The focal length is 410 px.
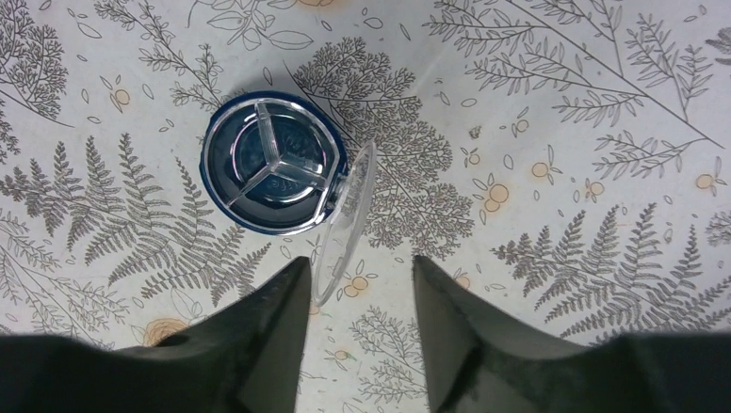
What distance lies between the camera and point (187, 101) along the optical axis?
8.13 inches

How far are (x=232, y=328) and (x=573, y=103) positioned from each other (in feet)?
0.632

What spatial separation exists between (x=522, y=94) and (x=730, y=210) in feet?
0.450

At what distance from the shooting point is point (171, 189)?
0.226m

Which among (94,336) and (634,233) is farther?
(94,336)

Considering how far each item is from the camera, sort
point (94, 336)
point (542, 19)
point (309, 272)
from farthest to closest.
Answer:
1. point (94, 336)
2. point (542, 19)
3. point (309, 272)

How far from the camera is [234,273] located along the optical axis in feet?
0.807

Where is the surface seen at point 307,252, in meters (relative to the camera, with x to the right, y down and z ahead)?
(-0.034, 0.027, 0.239)

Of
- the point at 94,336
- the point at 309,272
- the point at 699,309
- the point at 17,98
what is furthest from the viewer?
the point at 94,336

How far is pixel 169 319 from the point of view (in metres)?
0.261

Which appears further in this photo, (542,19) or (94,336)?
(94,336)

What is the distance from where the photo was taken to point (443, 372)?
0.096 meters

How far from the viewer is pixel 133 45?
0.645 feet

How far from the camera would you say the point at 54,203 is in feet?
0.758

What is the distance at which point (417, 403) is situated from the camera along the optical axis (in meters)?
0.285

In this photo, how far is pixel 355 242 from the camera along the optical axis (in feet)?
0.775

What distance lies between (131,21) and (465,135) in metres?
0.171

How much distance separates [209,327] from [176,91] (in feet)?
0.527

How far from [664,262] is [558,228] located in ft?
0.228

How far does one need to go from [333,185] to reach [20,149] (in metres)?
0.172

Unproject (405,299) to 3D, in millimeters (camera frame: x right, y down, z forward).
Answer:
(25, 57, 250)

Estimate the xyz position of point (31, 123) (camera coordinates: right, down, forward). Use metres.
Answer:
(-0.176, -0.044, 0.213)

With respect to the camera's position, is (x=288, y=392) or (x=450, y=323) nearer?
(x=450, y=323)
